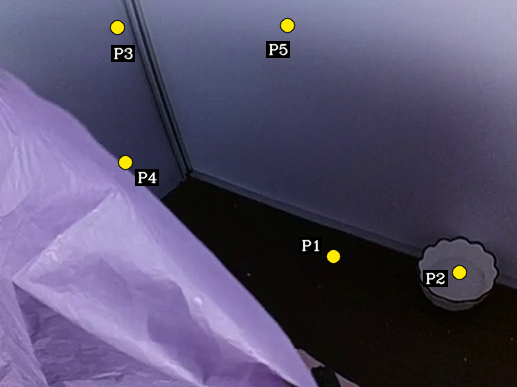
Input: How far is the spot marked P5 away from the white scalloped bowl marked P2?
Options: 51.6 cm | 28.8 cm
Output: 51.6 cm
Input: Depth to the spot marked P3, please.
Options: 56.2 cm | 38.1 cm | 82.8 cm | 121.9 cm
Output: 82.8 cm
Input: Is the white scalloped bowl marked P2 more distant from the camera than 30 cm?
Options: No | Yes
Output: Yes
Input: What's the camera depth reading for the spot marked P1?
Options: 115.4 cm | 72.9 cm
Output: 72.9 cm
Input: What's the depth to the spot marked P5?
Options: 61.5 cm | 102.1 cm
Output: 61.5 cm
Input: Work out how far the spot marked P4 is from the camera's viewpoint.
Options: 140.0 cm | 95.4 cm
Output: 95.4 cm
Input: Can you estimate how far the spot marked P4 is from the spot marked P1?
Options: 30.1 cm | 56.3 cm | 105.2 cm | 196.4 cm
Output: 56.3 cm
